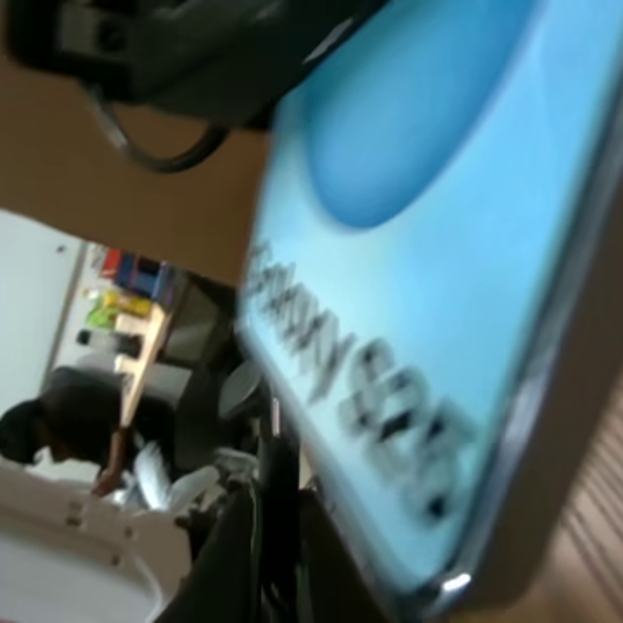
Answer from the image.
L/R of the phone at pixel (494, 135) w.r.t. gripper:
Right
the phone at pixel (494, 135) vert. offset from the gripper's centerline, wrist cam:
66 mm up
